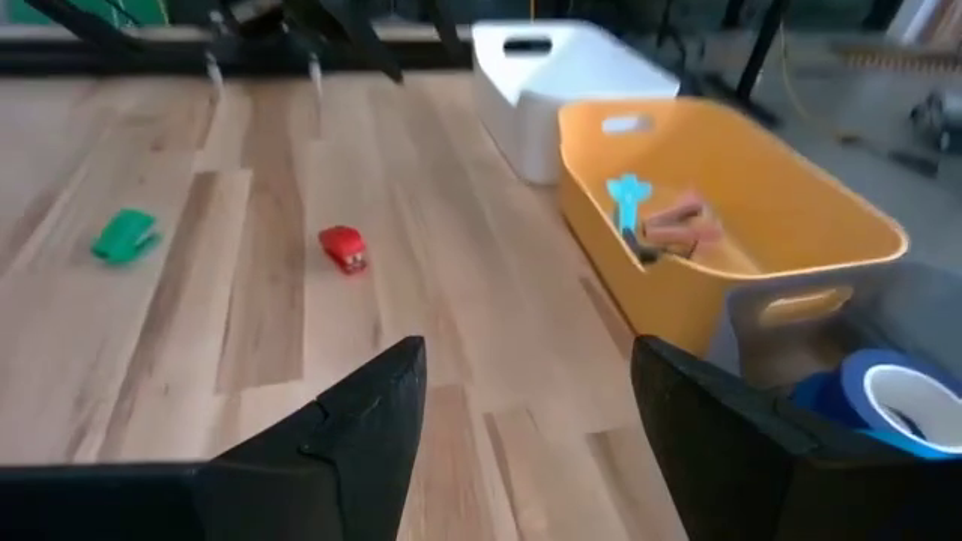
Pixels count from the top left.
- Should someone behind the camera, looking the same way, grab the orange bin at (809, 239) with their right or left hand if they want to reach across their body?
= left
- Which way should the camera turn, right or left, for the orange bin at (809, 239) to still be visible after whatever is at the centre of the current view has left the frame?
= right
- Which half of the photo, left or right, would you crop off to keep the blue tape roll at (890, 395)?
= left
